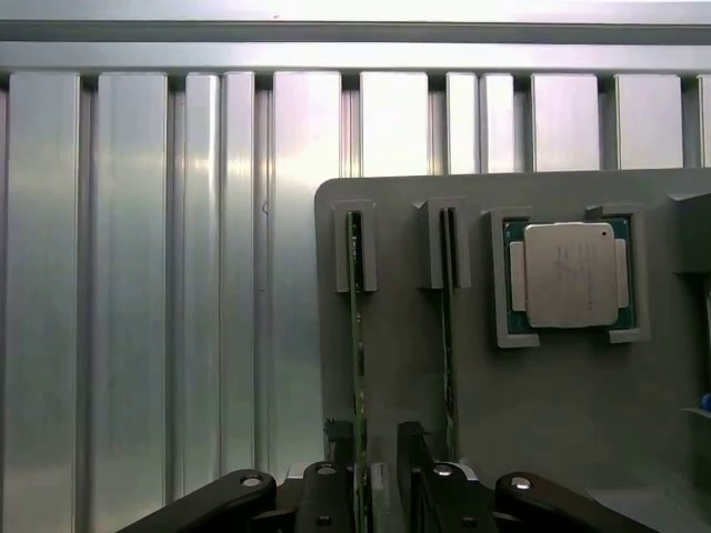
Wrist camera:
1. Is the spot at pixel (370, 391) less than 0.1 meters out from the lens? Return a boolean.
False
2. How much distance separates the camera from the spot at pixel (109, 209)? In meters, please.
About 0.196 meters.
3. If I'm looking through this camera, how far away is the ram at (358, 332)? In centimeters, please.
About 17.6 centimeters.
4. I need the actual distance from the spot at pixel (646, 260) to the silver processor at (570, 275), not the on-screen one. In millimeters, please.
About 34 millimeters.
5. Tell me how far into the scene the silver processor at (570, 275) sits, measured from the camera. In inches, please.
About 7.0 inches.
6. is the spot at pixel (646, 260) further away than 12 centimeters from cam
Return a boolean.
True
